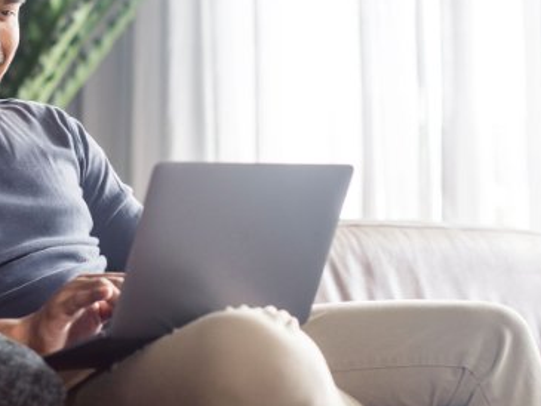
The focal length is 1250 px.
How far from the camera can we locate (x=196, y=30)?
393cm

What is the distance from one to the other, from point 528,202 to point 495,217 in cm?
10

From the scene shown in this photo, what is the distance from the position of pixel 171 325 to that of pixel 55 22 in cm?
258

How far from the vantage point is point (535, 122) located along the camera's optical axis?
10.2ft

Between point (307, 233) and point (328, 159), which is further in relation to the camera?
point (328, 159)

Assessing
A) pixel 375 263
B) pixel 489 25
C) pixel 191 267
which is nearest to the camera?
pixel 191 267

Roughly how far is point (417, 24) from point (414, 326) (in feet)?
6.58

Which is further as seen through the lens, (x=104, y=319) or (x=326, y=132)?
(x=326, y=132)

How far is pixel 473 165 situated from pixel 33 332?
6.41ft

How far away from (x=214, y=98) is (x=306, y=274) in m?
2.51

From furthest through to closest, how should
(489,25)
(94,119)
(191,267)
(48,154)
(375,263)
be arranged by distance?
(94,119), (489,25), (375,263), (48,154), (191,267)

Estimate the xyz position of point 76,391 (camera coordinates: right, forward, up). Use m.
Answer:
(-0.21, 1.37, -0.21)

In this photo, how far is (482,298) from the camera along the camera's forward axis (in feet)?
8.20

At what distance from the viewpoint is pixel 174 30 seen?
3.95 metres

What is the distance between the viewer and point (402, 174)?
339 cm

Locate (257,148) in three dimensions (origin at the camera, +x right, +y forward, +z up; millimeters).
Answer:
(-40, 3726, 160)

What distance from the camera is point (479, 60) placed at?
3.20 meters

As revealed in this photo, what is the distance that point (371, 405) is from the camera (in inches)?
57.0

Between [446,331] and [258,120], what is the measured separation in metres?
2.35

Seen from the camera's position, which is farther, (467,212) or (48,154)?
(467,212)

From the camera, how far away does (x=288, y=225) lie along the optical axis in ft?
4.43

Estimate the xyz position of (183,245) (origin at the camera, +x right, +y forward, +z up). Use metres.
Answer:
(-0.09, 1.25, -0.04)

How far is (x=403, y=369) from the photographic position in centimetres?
142
